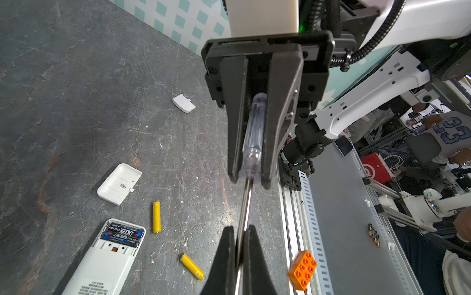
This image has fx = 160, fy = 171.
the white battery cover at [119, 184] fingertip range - 249 mm
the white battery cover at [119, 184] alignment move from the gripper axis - left: 185 mm, then down: 83 mm
